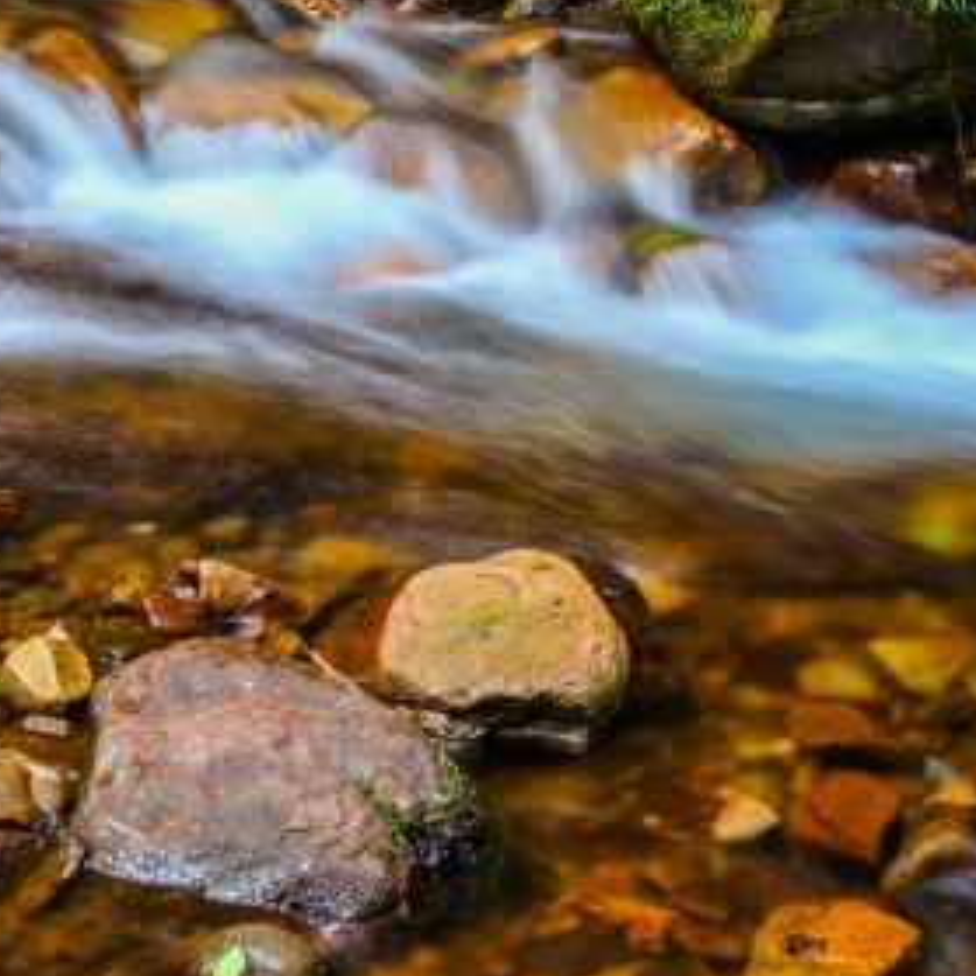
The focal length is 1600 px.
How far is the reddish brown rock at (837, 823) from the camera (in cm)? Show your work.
Endpoints: (796, 793), (893, 831)
True span ≈ 19.5 cm
Span in pixels = √((893 − 796)² + (831 − 793)²) = 104 px
Depth = focal length × true span / span in pixels = 1600 × 19.5 / 104 = 300.0 cm
